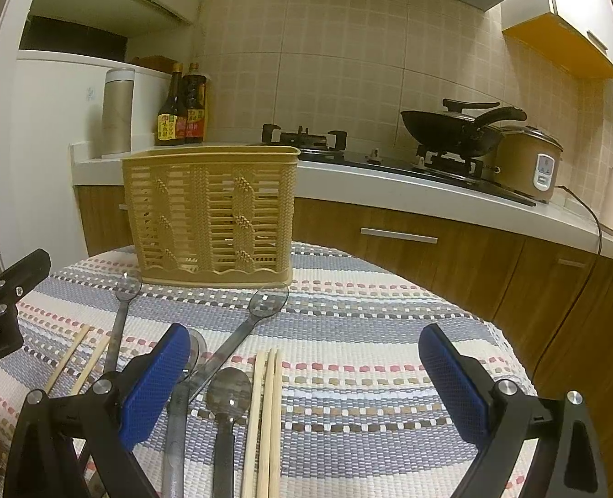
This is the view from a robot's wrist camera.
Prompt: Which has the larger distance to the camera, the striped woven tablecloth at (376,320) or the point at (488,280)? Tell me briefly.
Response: The point at (488,280) is further away.

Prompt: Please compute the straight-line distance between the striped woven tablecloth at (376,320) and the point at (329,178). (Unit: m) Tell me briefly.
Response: Roughly 0.235 meters.

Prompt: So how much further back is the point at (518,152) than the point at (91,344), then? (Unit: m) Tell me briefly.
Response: Close to 0.500 meters.

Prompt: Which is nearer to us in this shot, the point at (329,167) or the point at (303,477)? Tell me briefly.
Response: The closer one is the point at (303,477).

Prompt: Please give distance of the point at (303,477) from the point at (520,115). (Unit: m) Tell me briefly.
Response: Roughly 0.581 meters in a straight line.

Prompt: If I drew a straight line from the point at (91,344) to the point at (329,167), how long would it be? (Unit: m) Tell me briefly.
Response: Around 0.417 meters, point to point.

